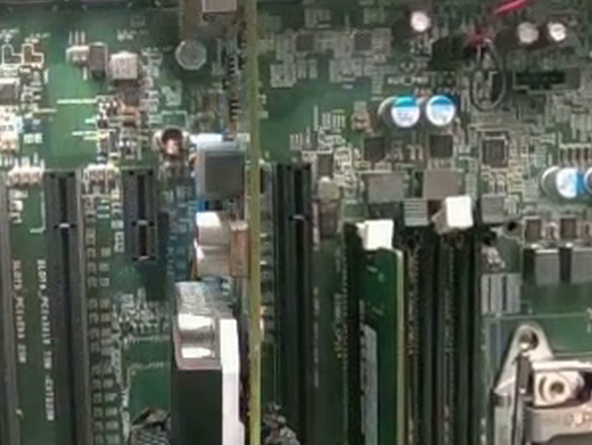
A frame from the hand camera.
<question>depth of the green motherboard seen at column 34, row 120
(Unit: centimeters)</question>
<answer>20.2 cm.</answer>
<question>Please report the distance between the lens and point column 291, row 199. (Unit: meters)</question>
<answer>0.210 m.</answer>
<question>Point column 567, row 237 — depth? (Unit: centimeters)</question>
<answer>23.4 cm.</answer>
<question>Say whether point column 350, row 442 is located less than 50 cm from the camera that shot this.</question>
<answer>Yes.</answer>
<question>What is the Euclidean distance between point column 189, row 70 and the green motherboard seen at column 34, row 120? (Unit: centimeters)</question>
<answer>4.4 cm.</answer>
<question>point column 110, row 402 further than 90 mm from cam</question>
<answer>Yes.</answer>
